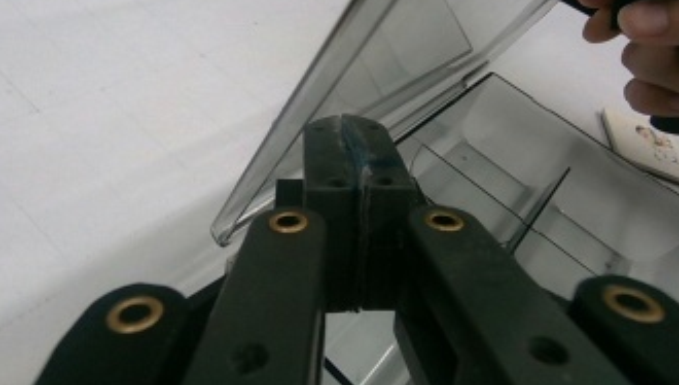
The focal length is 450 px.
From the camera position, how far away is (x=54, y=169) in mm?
172

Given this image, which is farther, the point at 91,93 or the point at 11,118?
the point at 91,93

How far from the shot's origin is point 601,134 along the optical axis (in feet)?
1.06

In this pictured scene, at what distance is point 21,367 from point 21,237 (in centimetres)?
4.6

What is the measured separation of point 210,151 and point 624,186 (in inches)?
7.90

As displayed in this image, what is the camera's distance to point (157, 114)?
0.680 feet

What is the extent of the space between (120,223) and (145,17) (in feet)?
0.47

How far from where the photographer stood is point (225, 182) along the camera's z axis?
194mm

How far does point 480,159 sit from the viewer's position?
0.855ft

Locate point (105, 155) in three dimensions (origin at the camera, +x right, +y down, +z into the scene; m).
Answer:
(-0.099, -0.016, 0.184)

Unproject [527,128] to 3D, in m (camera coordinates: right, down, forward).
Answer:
(0.098, -0.033, 0.237)

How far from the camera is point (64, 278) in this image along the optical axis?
0.15 meters

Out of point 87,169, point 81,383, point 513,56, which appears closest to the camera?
point 81,383

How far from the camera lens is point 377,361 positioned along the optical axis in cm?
16.4

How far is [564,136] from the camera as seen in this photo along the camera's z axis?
227 millimetres

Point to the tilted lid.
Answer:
(396, 50)

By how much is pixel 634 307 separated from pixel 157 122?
0.20 m

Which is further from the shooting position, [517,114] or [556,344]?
[517,114]
